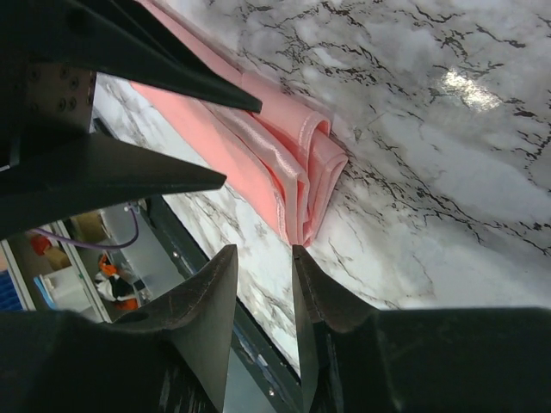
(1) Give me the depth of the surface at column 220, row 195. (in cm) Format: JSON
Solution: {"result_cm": 31.9}
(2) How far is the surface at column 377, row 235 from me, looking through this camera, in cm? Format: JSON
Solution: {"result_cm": 18.3}
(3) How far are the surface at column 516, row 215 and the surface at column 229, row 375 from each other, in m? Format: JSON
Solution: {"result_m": 0.567}
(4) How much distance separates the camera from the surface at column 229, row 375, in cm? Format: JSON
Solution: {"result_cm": 58.2}
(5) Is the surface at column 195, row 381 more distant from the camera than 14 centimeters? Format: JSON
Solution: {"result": false}
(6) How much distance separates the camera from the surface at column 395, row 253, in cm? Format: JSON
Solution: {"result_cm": 17.8}
